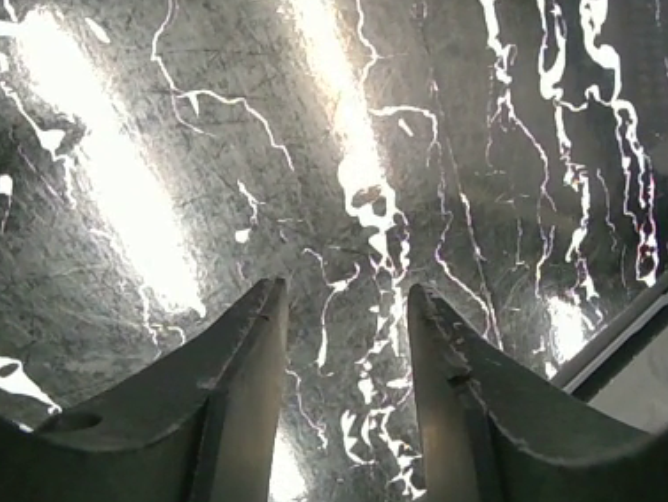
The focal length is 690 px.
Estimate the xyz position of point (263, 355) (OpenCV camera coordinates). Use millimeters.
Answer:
(-13, 19, 125)

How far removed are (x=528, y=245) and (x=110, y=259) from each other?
0.230 m

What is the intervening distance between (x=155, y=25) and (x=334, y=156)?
93 mm

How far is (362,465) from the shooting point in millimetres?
359

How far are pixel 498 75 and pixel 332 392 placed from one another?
17.4 centimetres

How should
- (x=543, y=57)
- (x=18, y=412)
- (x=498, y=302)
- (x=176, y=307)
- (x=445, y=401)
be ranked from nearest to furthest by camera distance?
1. (x=445, y=401)
2. (x=18, y=412)
3. (x=176, y=307)
4. (x=543, y=57)
5. (x=498, y=302)

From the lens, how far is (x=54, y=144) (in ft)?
0.762

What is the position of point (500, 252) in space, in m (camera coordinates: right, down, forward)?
(0.090, 0.001, 0.372)

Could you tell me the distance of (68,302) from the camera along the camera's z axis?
25.1 cm

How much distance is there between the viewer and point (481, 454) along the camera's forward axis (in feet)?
0.258

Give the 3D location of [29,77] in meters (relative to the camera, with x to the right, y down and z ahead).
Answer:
(-0.098, -0.056, 0.222)

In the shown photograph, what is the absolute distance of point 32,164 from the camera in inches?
9.09

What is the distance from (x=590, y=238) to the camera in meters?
0.414

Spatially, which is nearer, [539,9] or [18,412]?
[18,412]

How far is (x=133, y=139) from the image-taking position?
247mm

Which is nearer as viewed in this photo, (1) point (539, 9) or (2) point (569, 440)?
(2) point (569, 440)

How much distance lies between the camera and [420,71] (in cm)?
30.8

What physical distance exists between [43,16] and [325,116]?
114 mm

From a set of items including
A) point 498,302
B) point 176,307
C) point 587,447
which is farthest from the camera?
point 498,302

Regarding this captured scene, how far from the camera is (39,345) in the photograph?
250 millimetres

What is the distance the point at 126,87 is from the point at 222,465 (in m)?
0.182

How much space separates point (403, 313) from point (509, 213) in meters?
0.081

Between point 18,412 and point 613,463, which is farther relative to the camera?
point 18,412
